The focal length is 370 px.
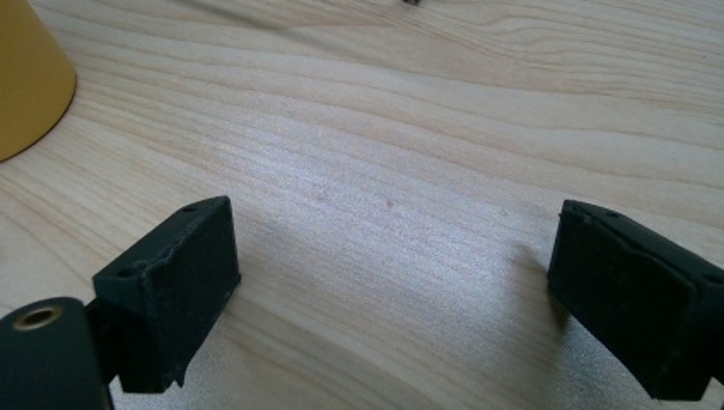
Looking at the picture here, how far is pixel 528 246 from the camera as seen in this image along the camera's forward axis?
0.105 meters

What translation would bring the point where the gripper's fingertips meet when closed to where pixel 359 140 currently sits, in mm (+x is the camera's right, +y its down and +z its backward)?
(-9, -27, -8)

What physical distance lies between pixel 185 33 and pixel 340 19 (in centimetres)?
6.0

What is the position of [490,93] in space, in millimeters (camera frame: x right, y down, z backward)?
(45, -39, -130)

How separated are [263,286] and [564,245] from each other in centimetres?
7.5

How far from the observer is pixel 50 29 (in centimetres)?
14.3

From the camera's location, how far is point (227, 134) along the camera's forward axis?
4.78 inches

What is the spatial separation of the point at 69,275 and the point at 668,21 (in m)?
0.226

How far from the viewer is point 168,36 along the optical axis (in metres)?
0.141

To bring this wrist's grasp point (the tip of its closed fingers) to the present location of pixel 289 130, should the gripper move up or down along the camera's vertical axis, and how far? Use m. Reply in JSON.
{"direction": "up", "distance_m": 0.031}

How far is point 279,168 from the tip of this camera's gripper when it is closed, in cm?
3.9

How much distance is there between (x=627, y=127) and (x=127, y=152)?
16.5 centimetres

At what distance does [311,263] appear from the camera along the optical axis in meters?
0.102

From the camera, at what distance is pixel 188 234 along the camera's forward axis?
6.9 centimetres

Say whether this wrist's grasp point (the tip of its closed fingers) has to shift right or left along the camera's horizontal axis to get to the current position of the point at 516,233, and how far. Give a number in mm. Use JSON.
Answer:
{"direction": "right", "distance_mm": 36}

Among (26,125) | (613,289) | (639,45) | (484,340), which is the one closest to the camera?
(613,289)

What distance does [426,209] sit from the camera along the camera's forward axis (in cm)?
11.0

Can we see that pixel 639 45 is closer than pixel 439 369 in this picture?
No

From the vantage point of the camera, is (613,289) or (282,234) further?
(282,234)

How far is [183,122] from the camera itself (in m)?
0.123

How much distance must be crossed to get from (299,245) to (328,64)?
70 mm

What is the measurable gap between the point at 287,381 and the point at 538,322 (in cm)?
6.5

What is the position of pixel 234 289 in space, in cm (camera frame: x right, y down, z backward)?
(-3.4, 2.3, -9.9)

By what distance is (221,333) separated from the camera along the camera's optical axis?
94mm

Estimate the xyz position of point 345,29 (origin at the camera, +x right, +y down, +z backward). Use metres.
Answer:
(-0.006, -0.068, -0.143)

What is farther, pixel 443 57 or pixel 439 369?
pixel 443 57

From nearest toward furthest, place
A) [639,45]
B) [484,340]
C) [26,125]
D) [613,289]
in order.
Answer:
[613,289] < [484,340] < [26,125] < [639,45]
